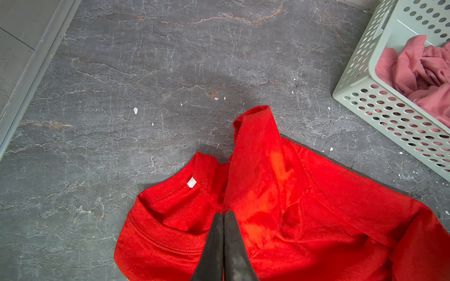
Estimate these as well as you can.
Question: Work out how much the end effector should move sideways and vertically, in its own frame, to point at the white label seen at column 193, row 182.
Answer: left by 45 millimeters, then down by 76 millimeters

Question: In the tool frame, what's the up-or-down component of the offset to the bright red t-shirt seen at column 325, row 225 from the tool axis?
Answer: down by 139 millimeters

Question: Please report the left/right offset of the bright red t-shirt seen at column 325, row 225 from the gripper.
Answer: right by 157 millimeters

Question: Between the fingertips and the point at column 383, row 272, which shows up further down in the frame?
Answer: the point at column 383, row 272

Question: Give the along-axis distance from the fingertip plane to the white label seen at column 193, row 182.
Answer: 117 millimeters

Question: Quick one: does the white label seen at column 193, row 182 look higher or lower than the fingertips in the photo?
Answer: higher

